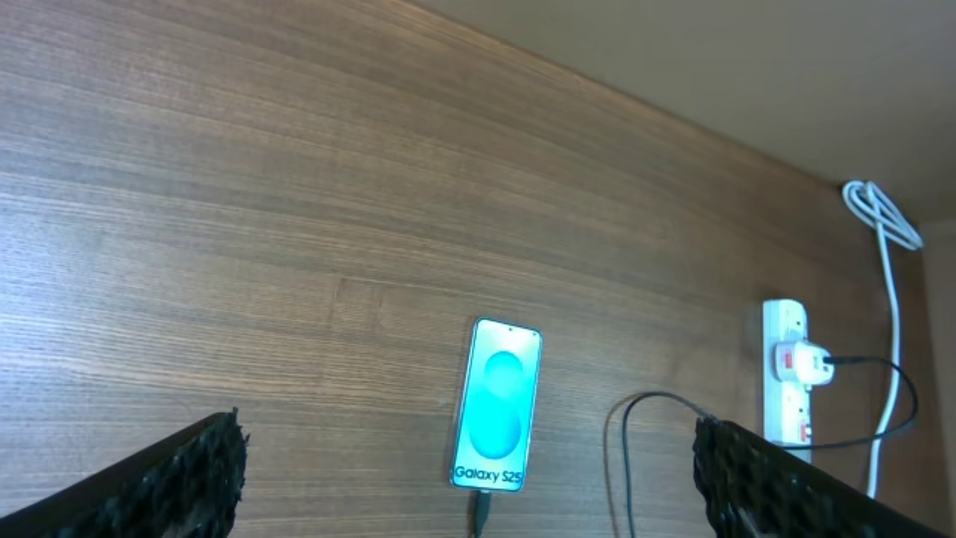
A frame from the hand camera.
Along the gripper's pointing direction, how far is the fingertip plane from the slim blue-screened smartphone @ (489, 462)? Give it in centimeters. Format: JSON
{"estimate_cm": 23.4}
